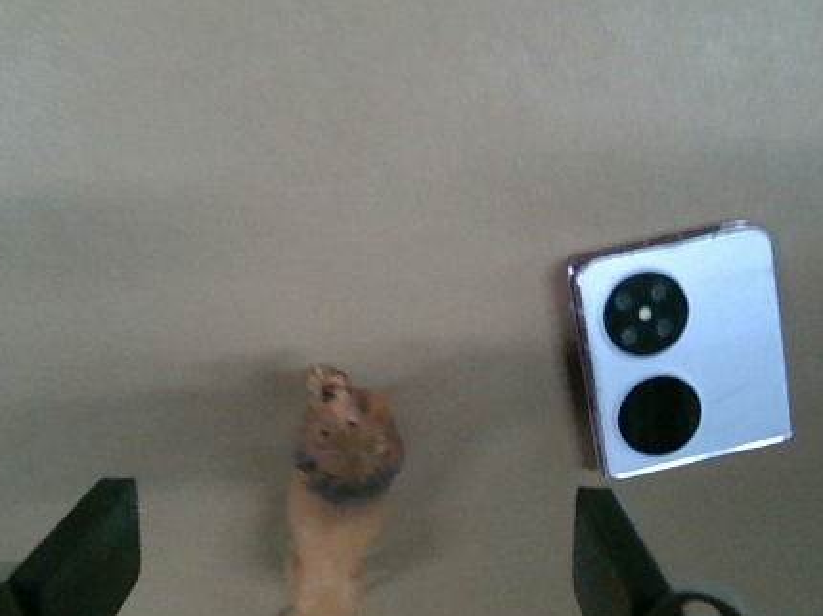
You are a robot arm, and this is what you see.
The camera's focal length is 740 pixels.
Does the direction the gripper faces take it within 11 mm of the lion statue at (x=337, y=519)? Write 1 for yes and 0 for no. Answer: 0
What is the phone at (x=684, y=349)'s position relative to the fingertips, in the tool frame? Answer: 111 mm to the right, 17 mm up, 104 mm forward.
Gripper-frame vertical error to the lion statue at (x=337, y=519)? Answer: 25 mm down.
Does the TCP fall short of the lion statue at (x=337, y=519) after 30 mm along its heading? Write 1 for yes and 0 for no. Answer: 1
